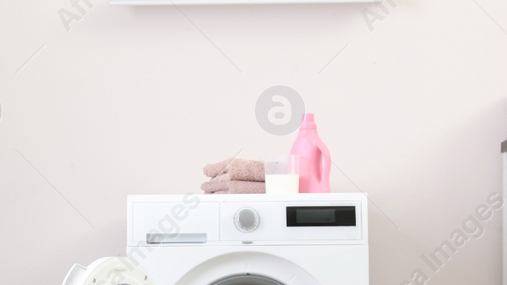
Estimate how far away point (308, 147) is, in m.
2.754
